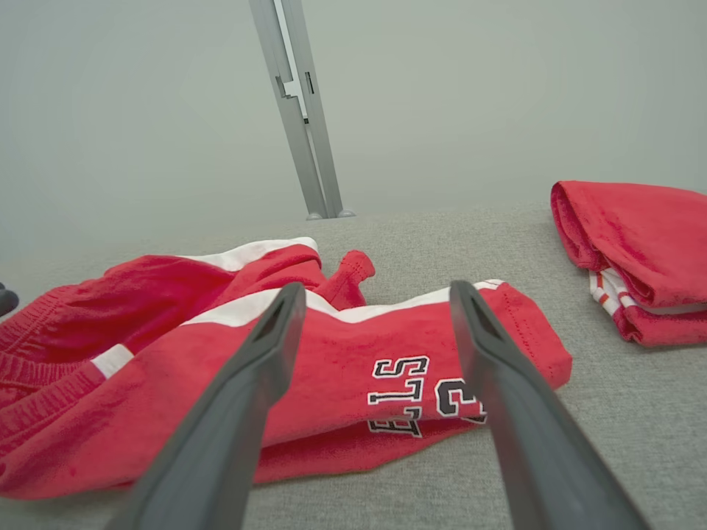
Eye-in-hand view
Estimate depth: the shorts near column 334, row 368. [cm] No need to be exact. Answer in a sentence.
The z-distance from the camera to the shorts near column 334, row 368 is 17 centimeters.
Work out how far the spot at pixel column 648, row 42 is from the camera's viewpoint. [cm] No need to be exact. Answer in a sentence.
The camera is separated from the spot at pixel column 648, row 42 by 53 centimeters.
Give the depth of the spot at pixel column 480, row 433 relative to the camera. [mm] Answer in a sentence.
The range from the camera to the spot at pixel column 480, row 433 is 178 millimeters.
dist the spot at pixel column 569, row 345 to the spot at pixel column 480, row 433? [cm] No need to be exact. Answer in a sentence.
The real-world distance between the spot at pixel column 569, row 345 and the spot at pixel column 480, row 433 is approximately 8 centimeters.
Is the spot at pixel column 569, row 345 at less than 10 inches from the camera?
Yes
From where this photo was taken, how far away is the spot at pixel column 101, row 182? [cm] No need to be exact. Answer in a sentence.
The camera sees the spot at pixel column 101, row 182 at a depth of 80 centimeters.
